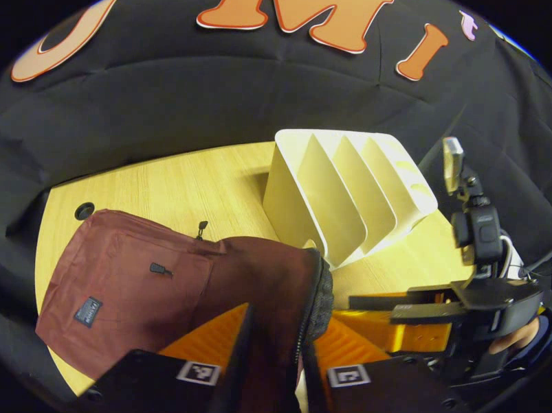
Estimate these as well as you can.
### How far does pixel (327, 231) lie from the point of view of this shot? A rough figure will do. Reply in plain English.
The camera is 43 centimeters from pixel (327, 231).

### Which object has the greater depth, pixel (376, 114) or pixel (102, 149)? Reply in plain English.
The farther one is pixel (376, 114).

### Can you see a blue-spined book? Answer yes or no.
No.

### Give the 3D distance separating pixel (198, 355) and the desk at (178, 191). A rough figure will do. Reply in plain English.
roughly 46 centimeters

